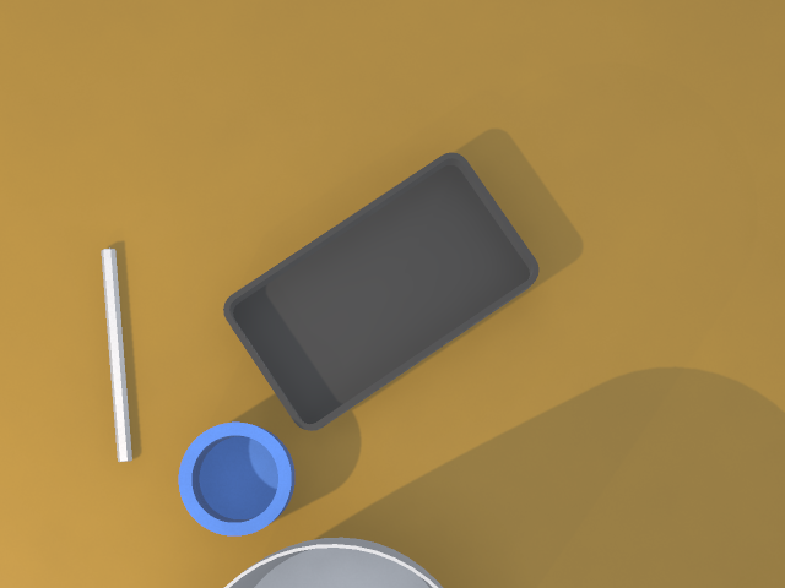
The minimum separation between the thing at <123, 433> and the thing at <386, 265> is 4.2 cm.
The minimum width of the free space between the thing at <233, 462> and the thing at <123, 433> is 2.2 cm.
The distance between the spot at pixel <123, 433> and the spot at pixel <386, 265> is 12.3 cm.
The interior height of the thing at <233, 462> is 1.9 cm.
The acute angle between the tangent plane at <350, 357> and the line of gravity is 90 degrees.
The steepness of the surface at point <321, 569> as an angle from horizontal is 0 degrees.
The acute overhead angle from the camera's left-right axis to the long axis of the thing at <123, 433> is 84 degrees.
